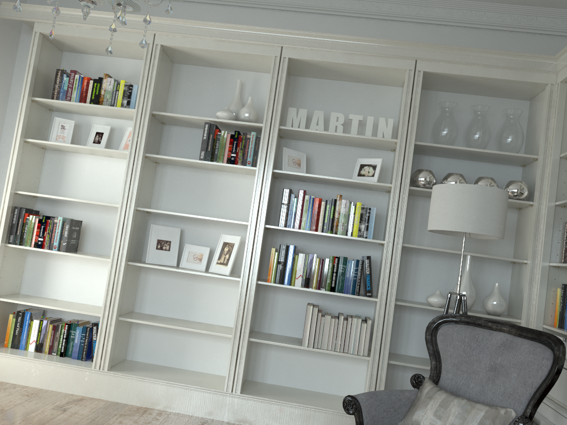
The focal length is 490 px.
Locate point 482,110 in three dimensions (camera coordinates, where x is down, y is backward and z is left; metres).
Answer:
(-0.75, -3.63, -1.47)

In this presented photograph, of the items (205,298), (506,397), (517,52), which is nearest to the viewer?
(506,397)

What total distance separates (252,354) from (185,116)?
6.21 feet

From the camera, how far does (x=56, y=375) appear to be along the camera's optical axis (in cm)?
353

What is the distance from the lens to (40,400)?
3301 millimetres

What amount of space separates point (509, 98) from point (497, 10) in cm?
70

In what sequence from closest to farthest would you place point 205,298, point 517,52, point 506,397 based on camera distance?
1. point 506,397
2. point 517,52
3. point 205,298

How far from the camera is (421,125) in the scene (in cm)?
384

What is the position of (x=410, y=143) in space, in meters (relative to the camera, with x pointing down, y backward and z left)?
(-0.49, -3.47, -0.89)

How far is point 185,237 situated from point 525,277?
253 centimetres

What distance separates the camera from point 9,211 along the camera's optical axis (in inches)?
146

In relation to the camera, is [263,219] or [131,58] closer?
[263,219]

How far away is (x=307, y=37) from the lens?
3568 millimetres

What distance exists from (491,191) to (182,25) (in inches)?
97.6

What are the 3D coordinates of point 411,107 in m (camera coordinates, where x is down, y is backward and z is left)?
(-0.75, -3.49, -0.91)

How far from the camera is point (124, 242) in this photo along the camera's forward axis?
11.8 feet

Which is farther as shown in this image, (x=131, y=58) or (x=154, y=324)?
(x=131, y=58)

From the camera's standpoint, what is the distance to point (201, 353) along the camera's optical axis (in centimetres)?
384

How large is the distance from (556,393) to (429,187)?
1.50m

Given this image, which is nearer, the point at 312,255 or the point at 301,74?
the point at 312,255

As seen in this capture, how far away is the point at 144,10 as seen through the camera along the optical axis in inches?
163

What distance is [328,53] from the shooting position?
140 inches

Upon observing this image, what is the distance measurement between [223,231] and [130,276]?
2.59ft
